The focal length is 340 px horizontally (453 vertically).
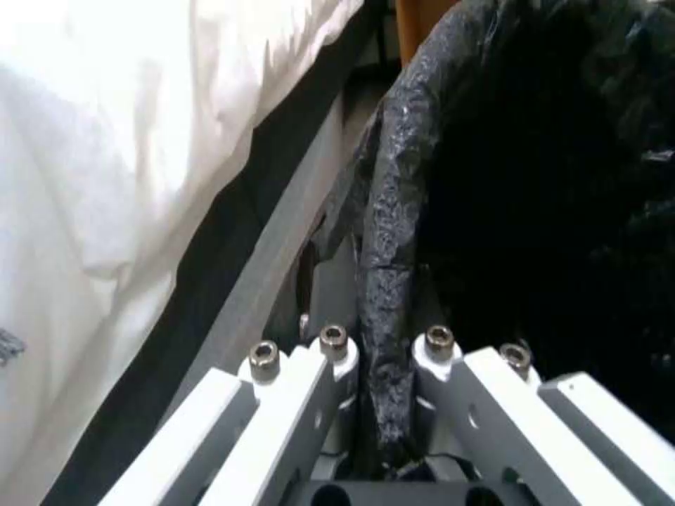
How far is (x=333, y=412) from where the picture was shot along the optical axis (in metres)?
0.09

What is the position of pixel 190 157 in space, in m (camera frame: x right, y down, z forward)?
(-0.131, -0.064, 0.299)

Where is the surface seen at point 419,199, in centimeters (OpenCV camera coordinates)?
(2.5, -1.3, 11.0)

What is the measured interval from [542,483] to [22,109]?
265mm

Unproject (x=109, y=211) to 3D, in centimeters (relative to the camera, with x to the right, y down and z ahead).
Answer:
(-16.1, -2.2, 23.6)

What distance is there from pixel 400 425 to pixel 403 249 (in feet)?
0.12

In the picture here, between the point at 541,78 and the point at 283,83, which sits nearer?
the point at 541,78

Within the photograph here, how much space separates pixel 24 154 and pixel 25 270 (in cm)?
4.8

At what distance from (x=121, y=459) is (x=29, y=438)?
11.6cm

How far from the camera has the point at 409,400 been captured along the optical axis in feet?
0.31

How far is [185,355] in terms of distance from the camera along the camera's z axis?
0.37 m

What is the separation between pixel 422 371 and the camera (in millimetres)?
93

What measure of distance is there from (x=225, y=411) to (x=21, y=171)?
19.6cm

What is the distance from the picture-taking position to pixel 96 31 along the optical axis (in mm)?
228

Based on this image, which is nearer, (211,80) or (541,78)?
(541,78)

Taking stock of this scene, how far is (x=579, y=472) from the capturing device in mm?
59

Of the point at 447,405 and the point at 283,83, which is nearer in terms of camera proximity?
the point at 447,405

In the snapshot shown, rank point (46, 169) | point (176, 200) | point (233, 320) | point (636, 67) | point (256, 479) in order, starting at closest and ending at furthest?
point (256, 479), point (636, 67), point (46, 169), point (176, 200), point (233, 320)

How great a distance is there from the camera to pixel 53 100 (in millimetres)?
203

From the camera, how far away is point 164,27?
273 millimetres

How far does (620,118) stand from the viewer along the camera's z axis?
0.15m

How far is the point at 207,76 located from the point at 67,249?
0.16 metres

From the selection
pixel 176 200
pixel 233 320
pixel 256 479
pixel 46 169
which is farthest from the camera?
pixel 233 320
